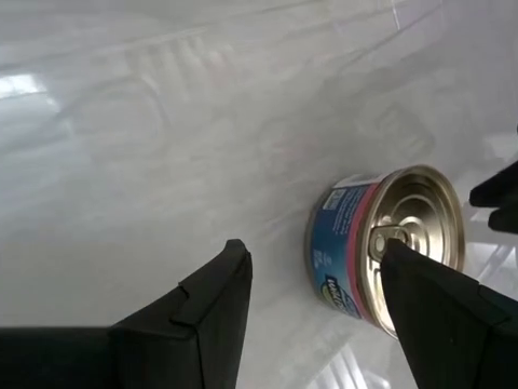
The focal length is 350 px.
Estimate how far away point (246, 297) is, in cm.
9.4
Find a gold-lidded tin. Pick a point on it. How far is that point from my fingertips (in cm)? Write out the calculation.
Where the fingertips would meet: at (315, 259), depth ≈ 11.0 cm
Gold-lidded tin: at (400, 204), depth ≈ 16.4 cm
Forward = object depth − fingertip depth = 16.4 − 11.0 = 5.4 cm
Right of the fingertips ≈ 4.5 cm
Down from the fingertips ≈ -1.6 cm
Distance = √(forward² + right² + down²) = √(5.4² + 4.5² + (-1.6)²) = 7.2 cm
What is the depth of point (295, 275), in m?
0.181
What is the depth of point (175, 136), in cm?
14.3
